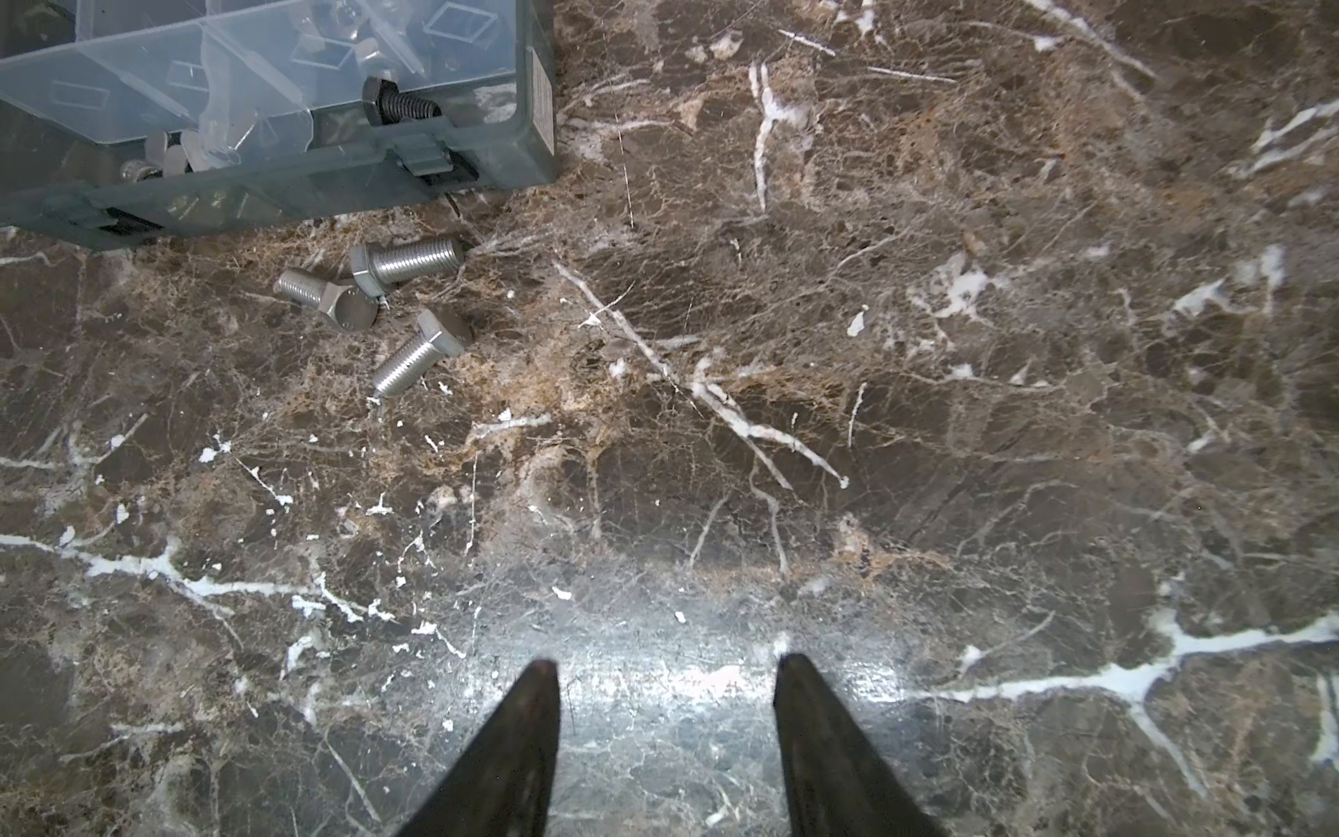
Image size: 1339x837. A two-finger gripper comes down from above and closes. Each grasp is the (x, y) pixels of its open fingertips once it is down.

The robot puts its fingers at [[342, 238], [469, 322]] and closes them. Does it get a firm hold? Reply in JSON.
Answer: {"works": false, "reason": "blocked"}

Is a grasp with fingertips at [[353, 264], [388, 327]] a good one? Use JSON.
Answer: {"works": true}

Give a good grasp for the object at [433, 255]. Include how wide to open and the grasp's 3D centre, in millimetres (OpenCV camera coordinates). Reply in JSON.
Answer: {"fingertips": [[331, 269], [380, 370]], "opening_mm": 61, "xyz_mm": [-165, -48, 248]}

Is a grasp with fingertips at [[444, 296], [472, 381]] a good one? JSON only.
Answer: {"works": true}

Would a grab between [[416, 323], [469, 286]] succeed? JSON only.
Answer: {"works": false, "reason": "slips"}

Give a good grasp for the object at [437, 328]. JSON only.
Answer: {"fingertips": [[426, 354], [488, 322]]}

